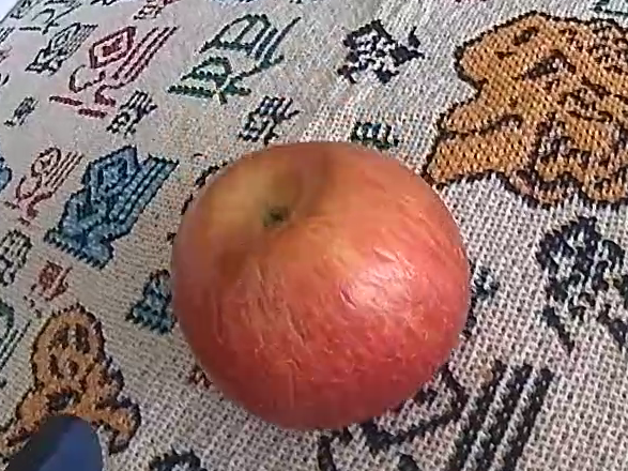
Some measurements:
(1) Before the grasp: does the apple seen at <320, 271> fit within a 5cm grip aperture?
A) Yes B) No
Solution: B) No
